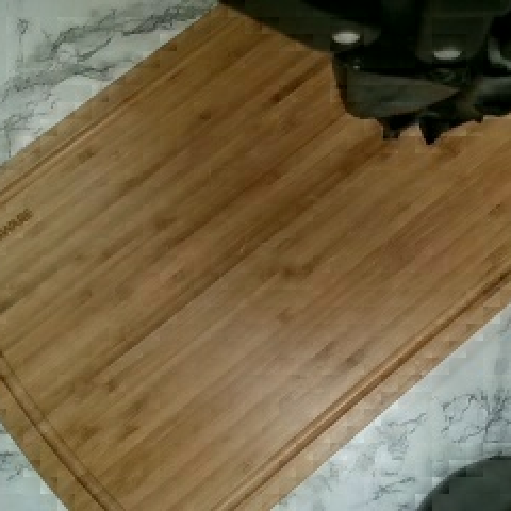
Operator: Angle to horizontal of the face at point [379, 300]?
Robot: Roughly 1°.
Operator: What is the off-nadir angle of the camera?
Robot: Roughly 13°.
